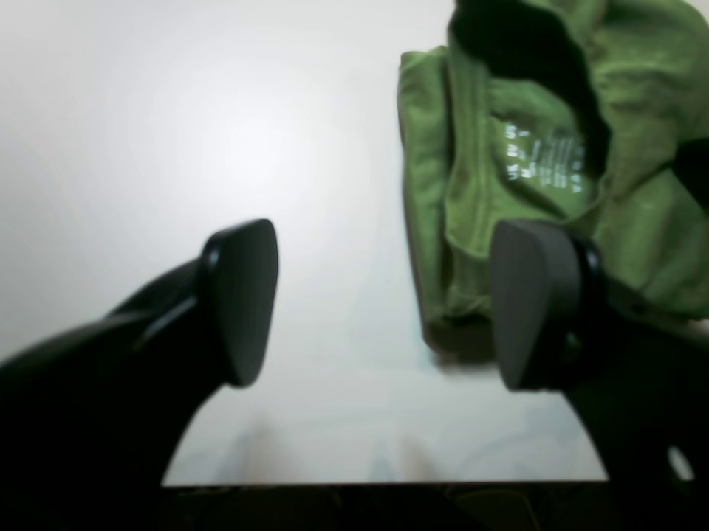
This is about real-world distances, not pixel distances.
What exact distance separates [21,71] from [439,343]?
249 mm

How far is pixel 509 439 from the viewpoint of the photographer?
0.686 feet

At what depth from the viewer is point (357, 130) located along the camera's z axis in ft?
0.77

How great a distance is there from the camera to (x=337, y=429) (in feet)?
0.64

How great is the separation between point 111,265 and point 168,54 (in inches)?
4.68

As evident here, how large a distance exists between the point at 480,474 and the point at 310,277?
135 mm

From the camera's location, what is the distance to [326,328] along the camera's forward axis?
0.20m

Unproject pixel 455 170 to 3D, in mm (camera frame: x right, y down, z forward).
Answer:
(54, -51, 212)

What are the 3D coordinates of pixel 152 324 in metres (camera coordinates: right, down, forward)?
(-0.033, 0.010, 0.069)

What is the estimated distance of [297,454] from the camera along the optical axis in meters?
0.19

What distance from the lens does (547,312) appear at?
71 mm

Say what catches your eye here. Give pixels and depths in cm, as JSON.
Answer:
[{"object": "t-shirt", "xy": [647, 110], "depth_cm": 20.7}]

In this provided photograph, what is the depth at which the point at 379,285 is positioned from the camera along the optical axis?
0.707ft

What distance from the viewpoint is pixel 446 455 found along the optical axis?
0.657 ft

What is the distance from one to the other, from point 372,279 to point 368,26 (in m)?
0.16
